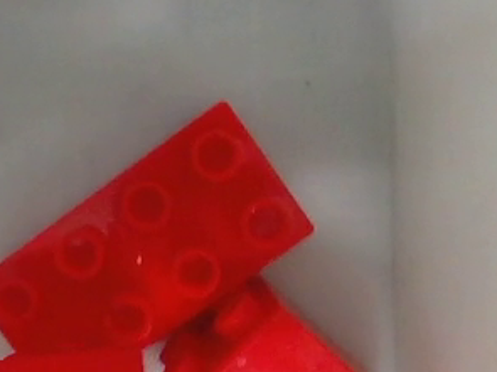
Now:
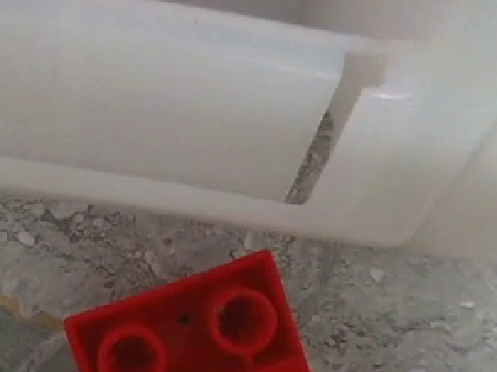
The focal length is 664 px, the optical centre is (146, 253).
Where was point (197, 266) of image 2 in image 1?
out of view
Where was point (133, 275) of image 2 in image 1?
out of view
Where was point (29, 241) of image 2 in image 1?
out of view
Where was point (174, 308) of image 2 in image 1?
out of view
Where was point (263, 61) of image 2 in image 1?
out of view
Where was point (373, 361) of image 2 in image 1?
out of view
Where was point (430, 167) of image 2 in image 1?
out of view
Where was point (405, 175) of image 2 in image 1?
out of view
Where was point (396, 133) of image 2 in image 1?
out of view
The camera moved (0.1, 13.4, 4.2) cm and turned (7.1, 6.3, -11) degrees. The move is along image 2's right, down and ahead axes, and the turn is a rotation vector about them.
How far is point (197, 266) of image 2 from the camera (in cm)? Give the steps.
Same point in image 1: out of view, so can't triangulate
Depth ≈ 11.4 cm
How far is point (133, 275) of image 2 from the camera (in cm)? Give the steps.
Same point in image 1: out of view, so can't triangulate
Depth ≈ 11.3 cm
